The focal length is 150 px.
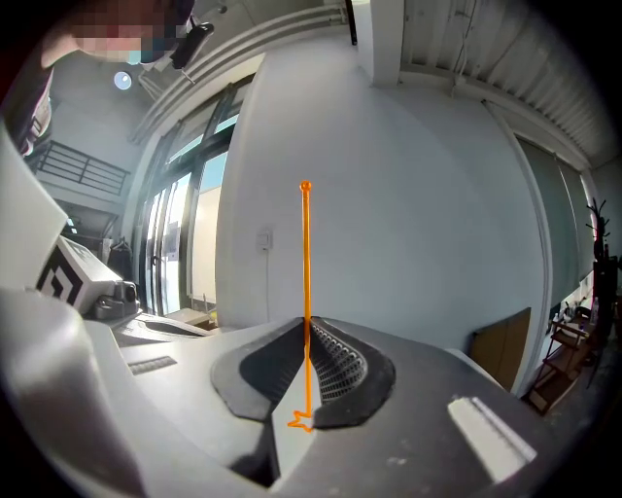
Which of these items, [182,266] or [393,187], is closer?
[393,187]

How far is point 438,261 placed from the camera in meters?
0.548

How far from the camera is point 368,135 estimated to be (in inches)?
26.93

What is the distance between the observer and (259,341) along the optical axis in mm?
70

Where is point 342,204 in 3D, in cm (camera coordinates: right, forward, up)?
(15.3, 69.0, 20.8)

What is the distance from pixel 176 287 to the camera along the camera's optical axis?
4.507 ft

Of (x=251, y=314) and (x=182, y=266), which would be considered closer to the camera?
(x=251, y=314)

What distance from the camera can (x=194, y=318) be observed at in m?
0.679

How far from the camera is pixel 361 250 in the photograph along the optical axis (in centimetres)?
64.9

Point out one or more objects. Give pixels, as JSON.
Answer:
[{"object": "stick", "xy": [305, 262]}]

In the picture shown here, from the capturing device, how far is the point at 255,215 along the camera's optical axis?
2.694 ft

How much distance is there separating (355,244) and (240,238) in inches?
25.74

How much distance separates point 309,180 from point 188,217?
1596mm

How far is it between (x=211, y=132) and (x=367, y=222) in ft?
8.184

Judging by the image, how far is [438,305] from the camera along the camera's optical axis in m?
0.525

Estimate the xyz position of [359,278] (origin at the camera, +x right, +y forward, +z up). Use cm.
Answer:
(21.7, 63.8, -14.1)

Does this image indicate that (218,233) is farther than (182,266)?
No

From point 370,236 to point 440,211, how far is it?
382 mm
